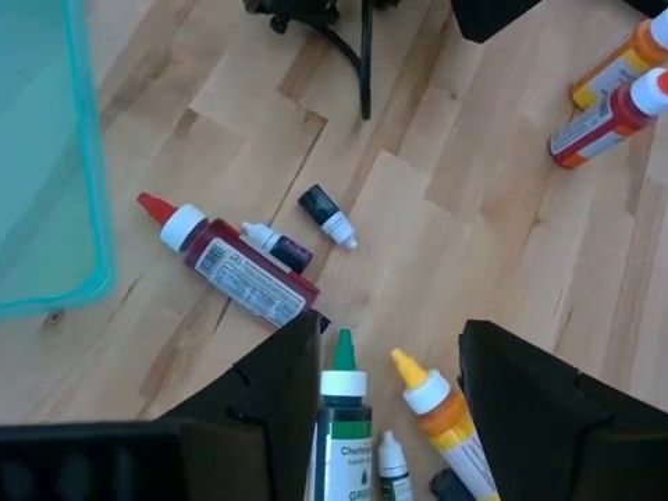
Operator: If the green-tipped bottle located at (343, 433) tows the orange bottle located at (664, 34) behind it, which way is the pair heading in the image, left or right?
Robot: left
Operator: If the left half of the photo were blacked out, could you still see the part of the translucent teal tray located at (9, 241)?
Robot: no
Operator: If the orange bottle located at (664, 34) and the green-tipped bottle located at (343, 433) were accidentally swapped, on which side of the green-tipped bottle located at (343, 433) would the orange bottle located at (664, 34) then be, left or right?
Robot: left
